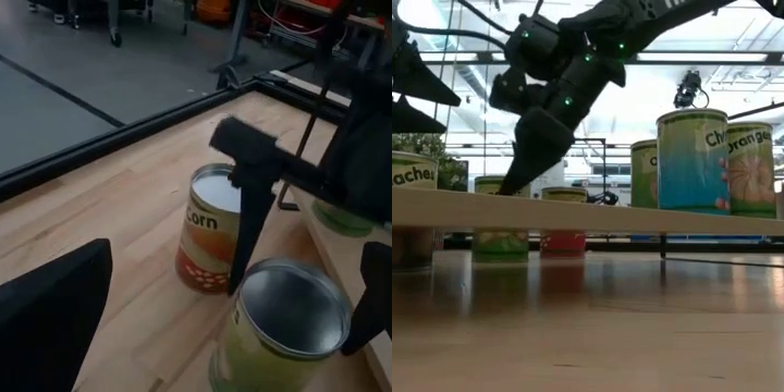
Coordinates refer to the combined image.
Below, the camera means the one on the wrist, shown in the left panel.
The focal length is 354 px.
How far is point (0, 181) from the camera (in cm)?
36.4
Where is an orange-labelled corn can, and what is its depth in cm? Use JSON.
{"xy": [216, 230], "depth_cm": 27.8}
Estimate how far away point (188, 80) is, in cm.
314.1
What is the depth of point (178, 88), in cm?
296.3
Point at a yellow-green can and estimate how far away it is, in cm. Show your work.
Pixel: (288, 327)
Endpoints: (229, 315), (331, 354)
Size in pixels = √((331 − 229)² + (354 − 315)²) = 109 px
Physical size ≈ 6.0 cm
Depth = focal length × physical size ÷ size in pixels = 354 × 6.0 ÷ 109 = 19.5 cm
